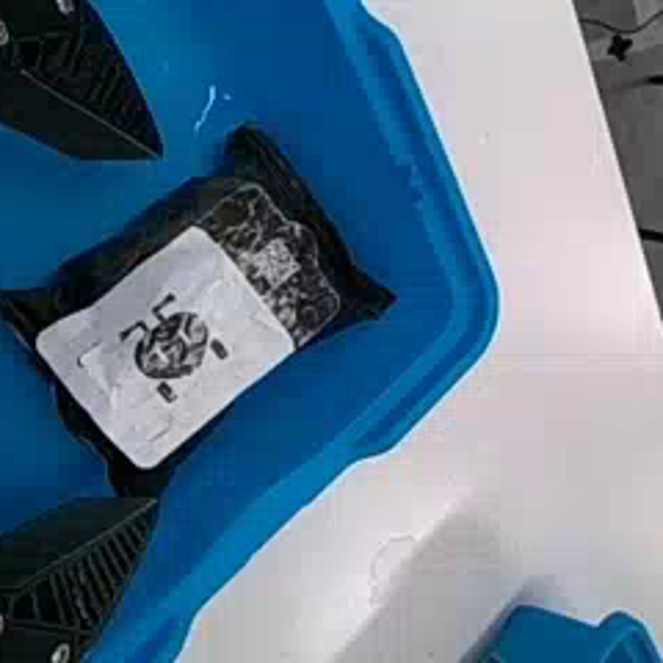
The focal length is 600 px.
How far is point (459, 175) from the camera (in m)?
0.31
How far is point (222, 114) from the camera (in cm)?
23.2
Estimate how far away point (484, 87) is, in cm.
31.1
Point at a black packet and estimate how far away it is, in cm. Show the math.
Position in the image: (255, 214)
Edges: (58, 406), (316, 203)
Span in the image = √((316 − 58)² + (406 − 203)²) = 328 px
Physical span ≈ 11.3 cm
Distance from the camera = focal length × physical span ÷ span in the image = 600 × 11.3 ÷ 328 = 20.7 cm
